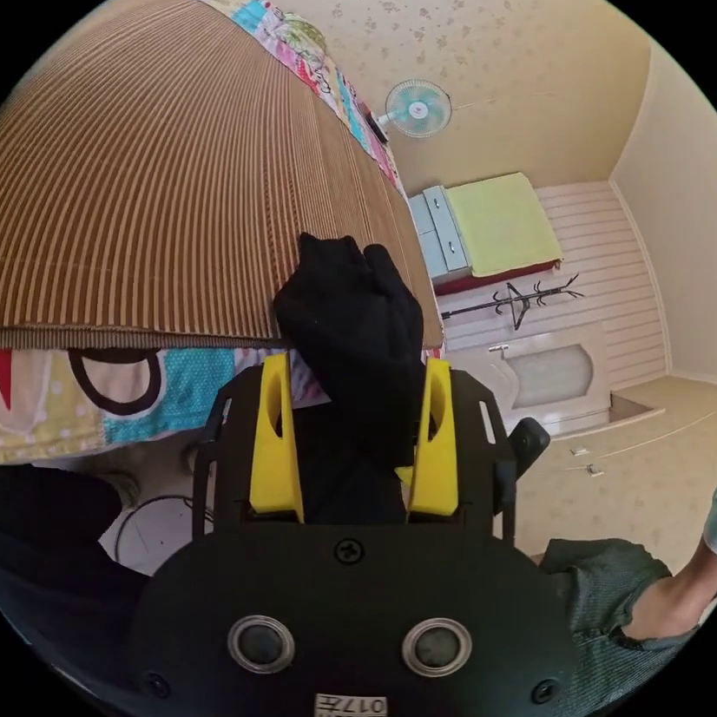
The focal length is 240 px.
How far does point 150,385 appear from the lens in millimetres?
133

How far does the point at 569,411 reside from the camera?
1981 mm

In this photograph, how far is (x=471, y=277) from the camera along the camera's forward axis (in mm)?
2164

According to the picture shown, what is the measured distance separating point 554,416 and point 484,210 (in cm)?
224.3

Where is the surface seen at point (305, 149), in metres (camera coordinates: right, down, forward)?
(-0.107, -0.422, 0.383)

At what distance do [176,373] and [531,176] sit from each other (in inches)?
127.69

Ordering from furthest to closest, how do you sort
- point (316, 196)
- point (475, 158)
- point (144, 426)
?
point (475, 158) → point (316, 196) → point (144, 426)

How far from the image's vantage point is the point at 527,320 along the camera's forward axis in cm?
215.8

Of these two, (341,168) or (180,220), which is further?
(341,168)

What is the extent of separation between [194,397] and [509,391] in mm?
2762

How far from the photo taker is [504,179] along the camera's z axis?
1.838 metres

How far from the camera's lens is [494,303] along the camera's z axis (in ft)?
7.020

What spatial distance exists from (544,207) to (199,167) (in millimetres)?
3219

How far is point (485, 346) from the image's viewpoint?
7.829ft

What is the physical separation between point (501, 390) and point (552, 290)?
116.8cm

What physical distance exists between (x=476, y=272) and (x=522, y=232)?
67.1cm

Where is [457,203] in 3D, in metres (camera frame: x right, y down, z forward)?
(0.999, -1.567, 2.067)

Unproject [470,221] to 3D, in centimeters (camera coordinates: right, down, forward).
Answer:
(109.8, -134.2, 203.6)

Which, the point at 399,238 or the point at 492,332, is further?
the point at 492,332

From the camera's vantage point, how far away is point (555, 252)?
1.737 m

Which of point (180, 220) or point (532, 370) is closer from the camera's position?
point (180, 220)

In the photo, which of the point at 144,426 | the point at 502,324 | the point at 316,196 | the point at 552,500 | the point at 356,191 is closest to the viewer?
the point at 144,426

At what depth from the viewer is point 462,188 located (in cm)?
203.3
